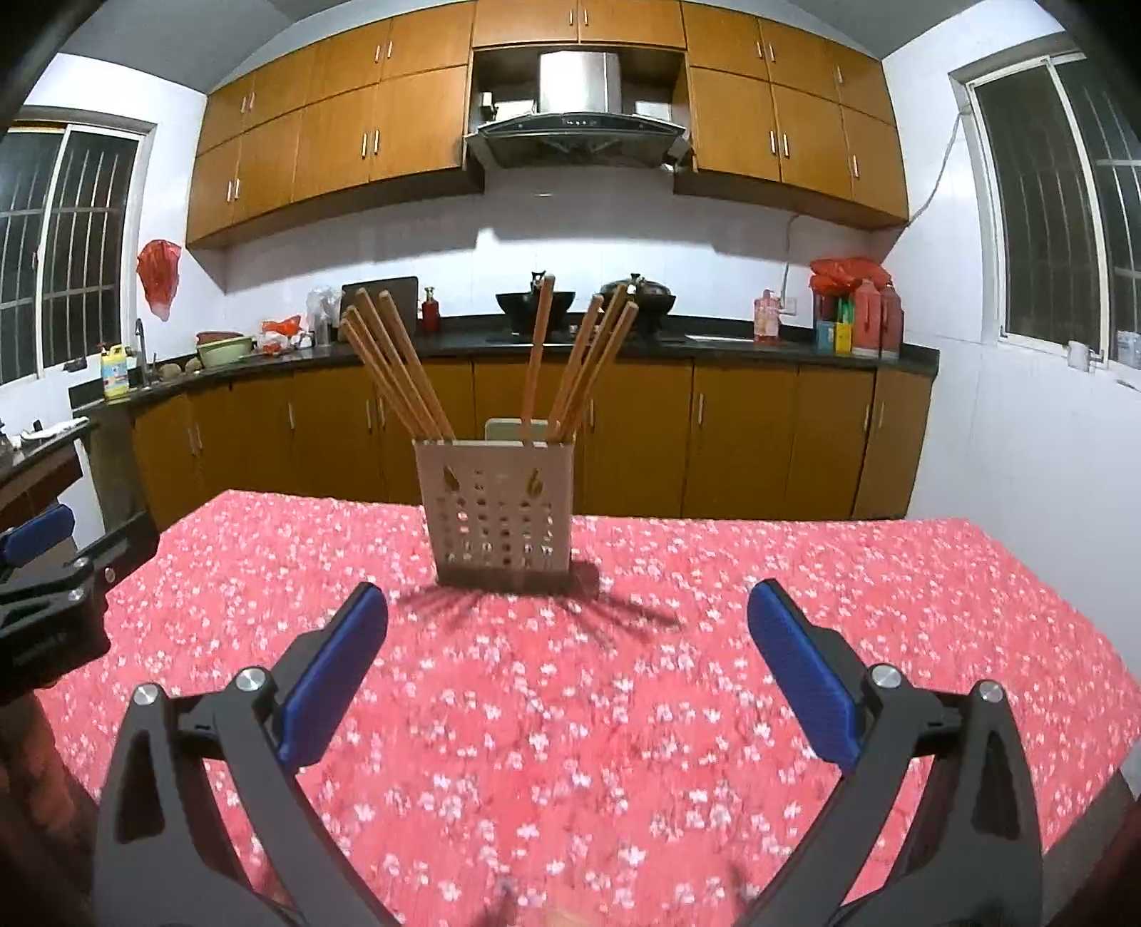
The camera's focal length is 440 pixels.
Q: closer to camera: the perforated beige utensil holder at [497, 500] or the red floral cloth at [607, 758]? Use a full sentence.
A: Looking at the perforated beige utensil holder at [497, 500] and the red floral cloth at [607, 758], the camera sits closer to the red floral cloth.
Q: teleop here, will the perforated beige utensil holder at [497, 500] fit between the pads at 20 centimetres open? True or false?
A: true
